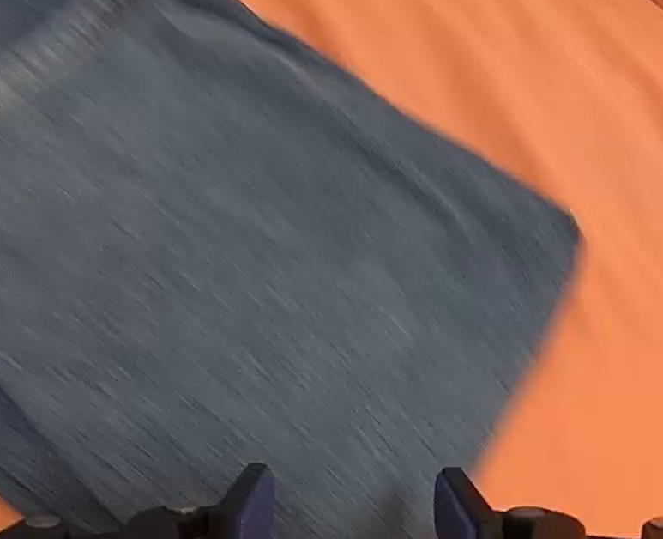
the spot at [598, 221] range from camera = 32.3 cm
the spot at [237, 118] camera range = 27.2 cm
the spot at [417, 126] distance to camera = 28.5 cm
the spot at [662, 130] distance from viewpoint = 39.7 cm
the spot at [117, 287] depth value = 22.3 cm
